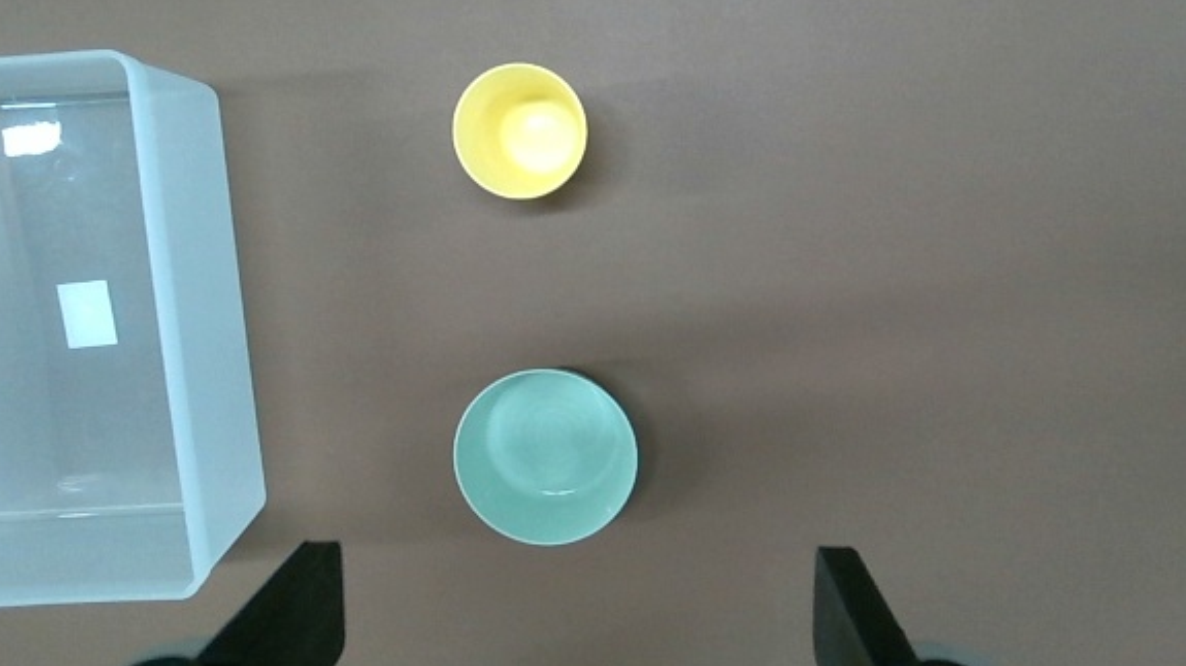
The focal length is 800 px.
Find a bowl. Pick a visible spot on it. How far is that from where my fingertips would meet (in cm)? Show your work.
Where the fingertips would meet: at (583, 558), depth ~ 16.4 cm
Bowl: at (545, 458), depth ~ 56.8 cm
Ahead = object depth - fingertip depth = 56.8 - 16.4 = 40.4 cm
Right of the fingertips ~ -5.2 cm
Down from the fingertips ~ 8.2 cm
Distance = sqrt(ahead**2 + right**2 + down**2) = sqrt(40.4**2 + (-5.2)**2 + 8.2**2) = 41.6 cm
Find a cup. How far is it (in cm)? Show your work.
Location: (520, 130)
Edges: (519, 62), (519, 198)
Size in the image = 198 - 62 = 136 px
True size ~ 8.6 cm
Depth = focal length * true size / size in the image = 800 * 8.6 / 136 = 50.6 cm
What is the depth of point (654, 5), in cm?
52.1
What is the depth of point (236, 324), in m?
0.55
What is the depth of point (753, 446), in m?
0.57
